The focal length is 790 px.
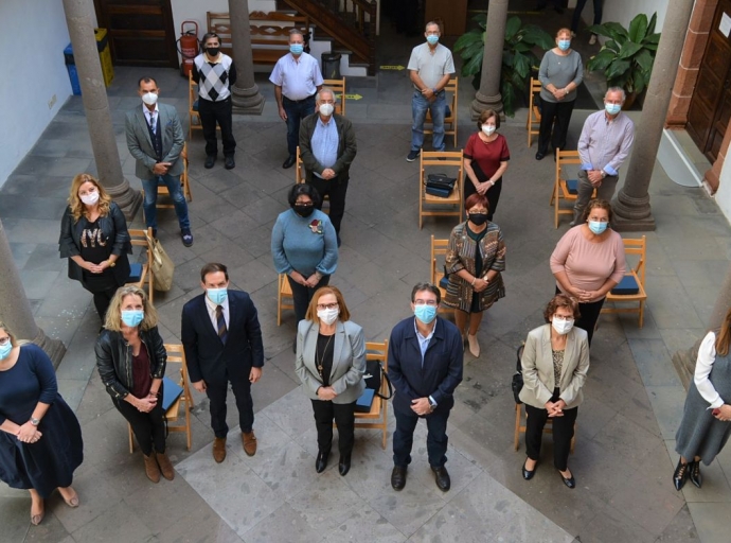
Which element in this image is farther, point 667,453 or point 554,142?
point 554,142

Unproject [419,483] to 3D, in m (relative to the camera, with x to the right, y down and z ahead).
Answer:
(0.42, 1.66, 6.19)

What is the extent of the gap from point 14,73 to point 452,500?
7979 mm

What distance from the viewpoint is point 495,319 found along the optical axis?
7.90 metres

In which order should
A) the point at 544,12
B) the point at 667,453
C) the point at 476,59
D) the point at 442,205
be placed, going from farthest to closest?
1. the point at 544,12
2. the point at 476,59
3. the point at 442,205
4. the point at 667,453

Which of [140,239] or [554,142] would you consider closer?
[140,239]

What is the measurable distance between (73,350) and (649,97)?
6.42 m

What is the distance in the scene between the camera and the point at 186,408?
639cm

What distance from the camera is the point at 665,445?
655cm

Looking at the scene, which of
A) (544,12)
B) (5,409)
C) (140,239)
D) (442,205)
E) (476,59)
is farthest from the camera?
(544,12)

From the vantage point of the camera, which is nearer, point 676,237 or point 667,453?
point 667,453

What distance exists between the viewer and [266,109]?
11.7 meters

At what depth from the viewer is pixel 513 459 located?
252 inches

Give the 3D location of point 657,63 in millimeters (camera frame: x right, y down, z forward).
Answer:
(3066, -2187, 8297)

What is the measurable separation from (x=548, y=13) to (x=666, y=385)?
10507mm

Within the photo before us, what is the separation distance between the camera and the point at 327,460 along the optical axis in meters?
6.32

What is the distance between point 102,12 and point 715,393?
10.8 m

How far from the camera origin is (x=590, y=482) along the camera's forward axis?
20.5ft

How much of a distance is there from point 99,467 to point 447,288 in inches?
129

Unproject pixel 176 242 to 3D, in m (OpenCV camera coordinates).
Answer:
(-2.13, -0.33, 8.88)

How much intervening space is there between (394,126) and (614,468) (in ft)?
21.2

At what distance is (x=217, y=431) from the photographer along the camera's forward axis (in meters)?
6.26

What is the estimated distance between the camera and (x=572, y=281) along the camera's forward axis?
6.77 meters
